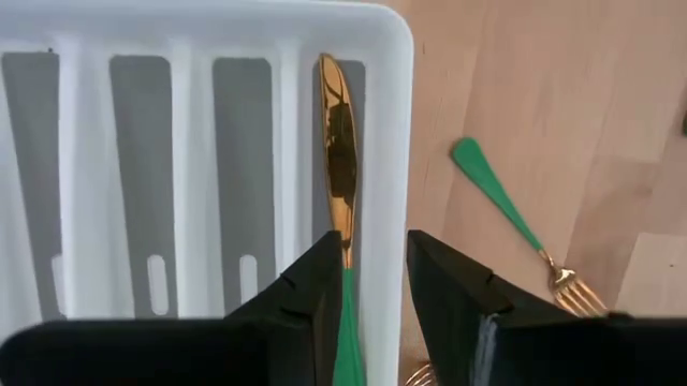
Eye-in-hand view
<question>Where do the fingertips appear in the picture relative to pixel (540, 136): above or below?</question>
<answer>below</answer>
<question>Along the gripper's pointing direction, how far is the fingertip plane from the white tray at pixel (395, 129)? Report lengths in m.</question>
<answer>0.086m</answer>
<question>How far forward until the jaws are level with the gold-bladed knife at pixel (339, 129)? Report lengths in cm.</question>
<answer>12.2cm</answer>
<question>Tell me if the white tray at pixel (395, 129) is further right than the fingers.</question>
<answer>yes</answer>
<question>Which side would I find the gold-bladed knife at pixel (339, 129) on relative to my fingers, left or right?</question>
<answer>left</answer>
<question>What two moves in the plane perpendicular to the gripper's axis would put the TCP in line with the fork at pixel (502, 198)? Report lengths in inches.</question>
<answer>right: 3.9in, down: 1.2in</answer>
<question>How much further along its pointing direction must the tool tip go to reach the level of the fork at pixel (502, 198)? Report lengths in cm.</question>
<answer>12.5cm</answer>
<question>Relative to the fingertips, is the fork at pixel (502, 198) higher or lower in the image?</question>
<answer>higher</answer>
